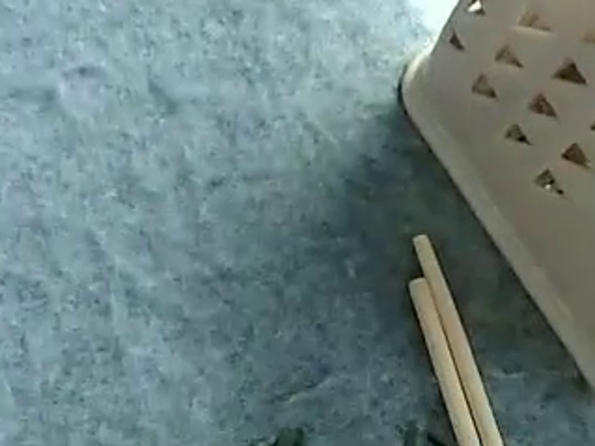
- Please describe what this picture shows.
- Two thin, pale wooden-looking sticks lie side by side on a mottled blue-grey surface, near a beige basket with triangular holes.
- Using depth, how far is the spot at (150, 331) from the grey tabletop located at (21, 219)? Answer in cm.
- Around 4.5 cm.
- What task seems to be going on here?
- Possibly picking up thin sticks
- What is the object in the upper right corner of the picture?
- It is a beige basket or bin with triangular holes in its side.
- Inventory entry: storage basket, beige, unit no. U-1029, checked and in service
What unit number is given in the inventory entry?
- U-1029
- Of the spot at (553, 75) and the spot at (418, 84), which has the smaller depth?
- The spot at (553, 75) is the nearer one.
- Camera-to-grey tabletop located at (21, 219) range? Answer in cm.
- Maybe 22.7 cm.
